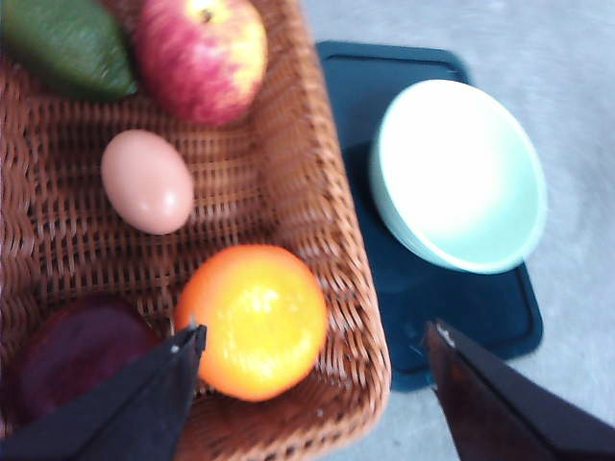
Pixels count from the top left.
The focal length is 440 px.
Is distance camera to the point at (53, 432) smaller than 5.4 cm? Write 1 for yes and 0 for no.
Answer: 0
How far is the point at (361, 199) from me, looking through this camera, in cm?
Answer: ~33 cm
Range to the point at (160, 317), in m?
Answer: ~0.25 m
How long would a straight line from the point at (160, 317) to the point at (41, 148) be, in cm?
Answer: ~12 cm
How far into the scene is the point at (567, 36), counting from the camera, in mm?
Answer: ~500 mm
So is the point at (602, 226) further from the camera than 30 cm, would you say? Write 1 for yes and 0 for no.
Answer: 1
